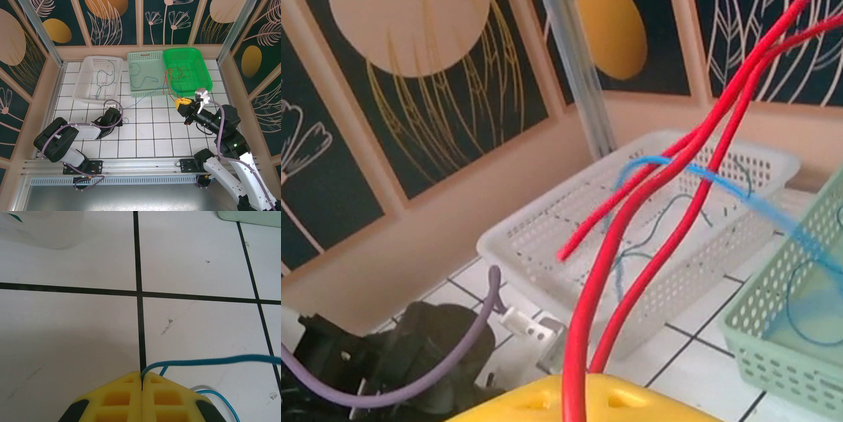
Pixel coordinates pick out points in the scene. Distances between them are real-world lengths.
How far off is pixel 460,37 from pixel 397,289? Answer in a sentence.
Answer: They're about 16.6 inches apart.
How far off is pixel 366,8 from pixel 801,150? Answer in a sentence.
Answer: They're about 25.8 inches apart.
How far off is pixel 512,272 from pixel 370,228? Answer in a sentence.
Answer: They're about 13.1 inches apart.
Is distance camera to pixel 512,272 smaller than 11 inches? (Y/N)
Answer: N
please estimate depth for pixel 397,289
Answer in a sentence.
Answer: The camera is 34.8 inches from pixel 397,289.
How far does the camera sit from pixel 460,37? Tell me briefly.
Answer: Approximately 34.2 inches.
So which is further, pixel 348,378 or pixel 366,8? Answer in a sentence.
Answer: The farther one is pixel 366,8.
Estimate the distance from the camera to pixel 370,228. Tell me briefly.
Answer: Estimated at 33.0 inches.
